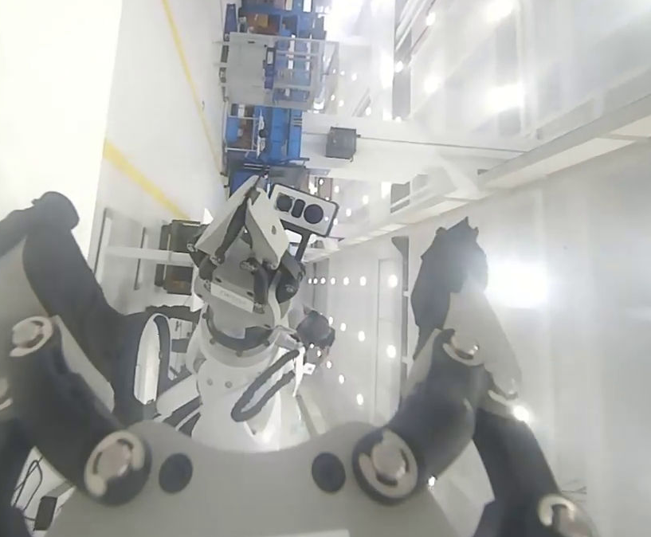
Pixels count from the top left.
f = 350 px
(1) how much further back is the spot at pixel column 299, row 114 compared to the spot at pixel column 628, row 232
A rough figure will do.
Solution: 1.6 meters
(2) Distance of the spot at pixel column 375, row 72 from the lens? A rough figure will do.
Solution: 6.2 meters
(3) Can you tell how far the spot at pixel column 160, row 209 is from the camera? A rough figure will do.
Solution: 2.8 meters
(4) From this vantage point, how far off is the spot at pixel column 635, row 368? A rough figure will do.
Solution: 3.9 meters
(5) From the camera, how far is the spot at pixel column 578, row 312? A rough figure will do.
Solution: 4.3 meters
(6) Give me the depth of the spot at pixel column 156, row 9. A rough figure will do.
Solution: 2.1 meters
